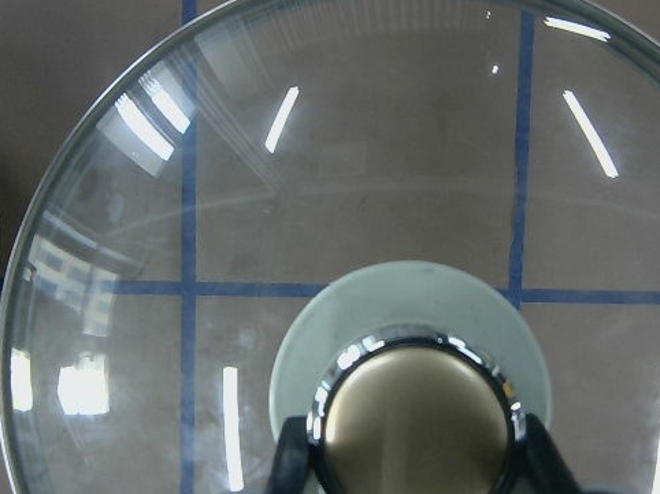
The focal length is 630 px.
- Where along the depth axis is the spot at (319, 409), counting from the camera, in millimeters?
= 145
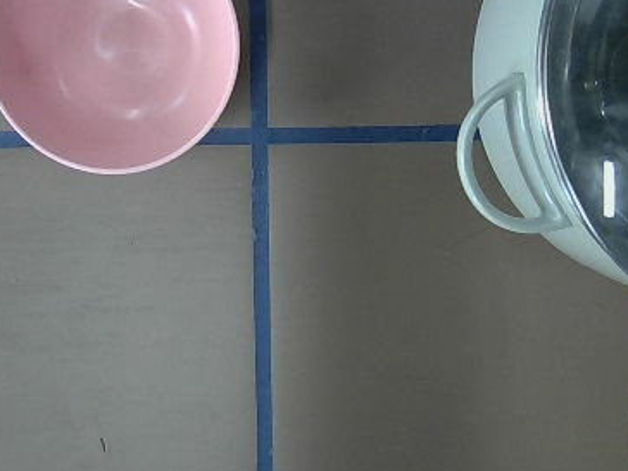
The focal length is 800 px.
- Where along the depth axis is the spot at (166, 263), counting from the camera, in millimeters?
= 489
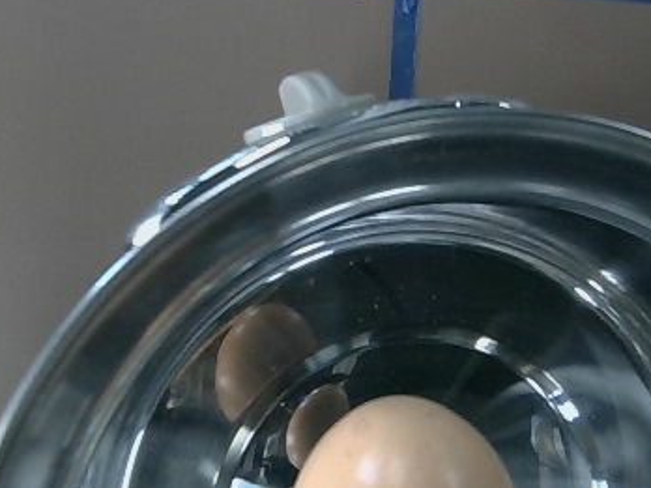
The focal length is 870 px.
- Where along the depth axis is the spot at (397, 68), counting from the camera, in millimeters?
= 347
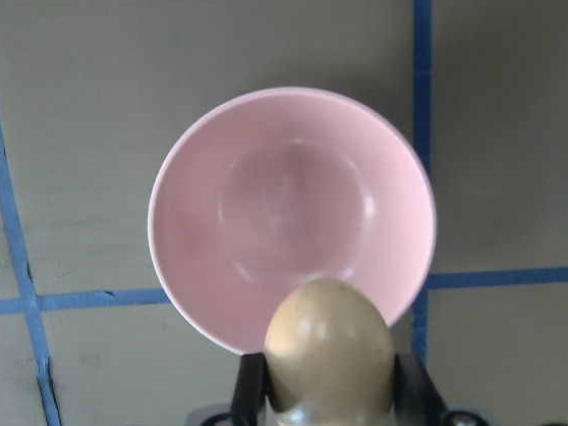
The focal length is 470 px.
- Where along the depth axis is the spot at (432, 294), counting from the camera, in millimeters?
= 284
